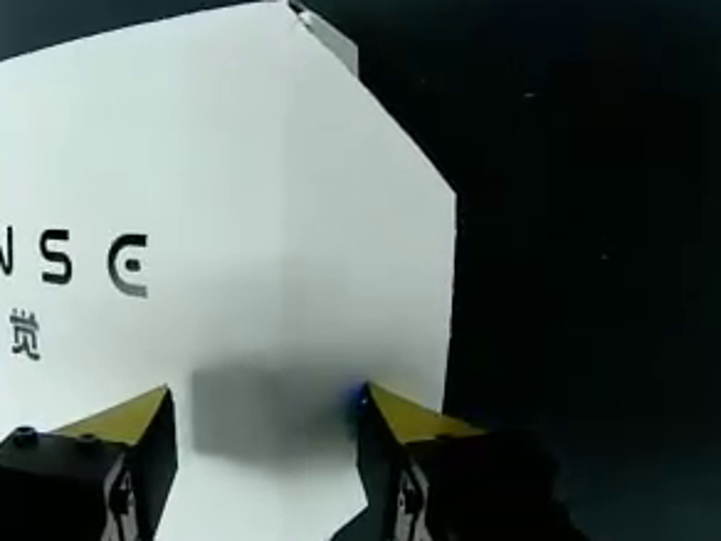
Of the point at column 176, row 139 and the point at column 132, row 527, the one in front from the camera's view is the point at column 132, row 527.
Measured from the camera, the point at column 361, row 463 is 12 centimetres away.
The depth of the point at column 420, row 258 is 12 centimetres.
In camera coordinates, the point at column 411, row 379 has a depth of 12 centimetres.
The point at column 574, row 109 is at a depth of 12 centimetres.
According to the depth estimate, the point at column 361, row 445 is 12 centimetres from the camera.
